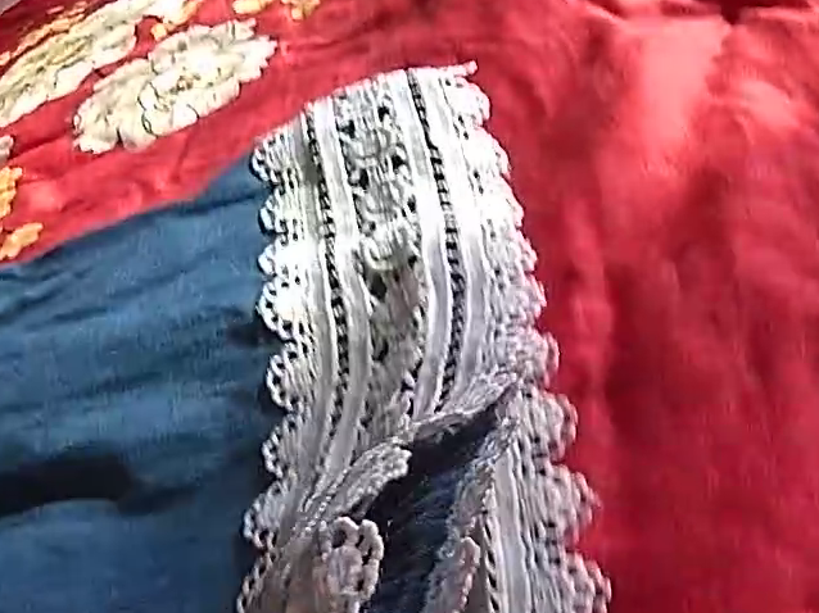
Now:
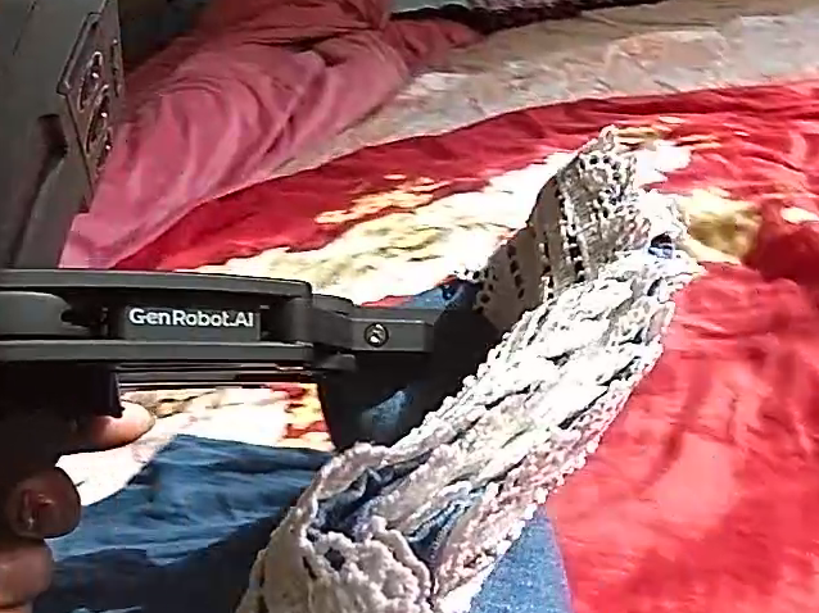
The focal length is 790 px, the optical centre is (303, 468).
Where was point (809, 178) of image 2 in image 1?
out of view
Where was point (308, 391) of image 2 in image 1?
out of view
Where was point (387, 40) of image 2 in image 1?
out of view
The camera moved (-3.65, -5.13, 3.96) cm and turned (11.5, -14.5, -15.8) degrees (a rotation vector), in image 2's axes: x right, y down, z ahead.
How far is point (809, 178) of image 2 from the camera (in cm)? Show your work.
Match in image 1: out of view, so can't triangulate
Depth by eye ~ 37.8 cm
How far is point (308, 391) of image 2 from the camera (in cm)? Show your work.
Match in image 1: out of view, so can't triangulate
Depth by eye ~ 37.7 cm
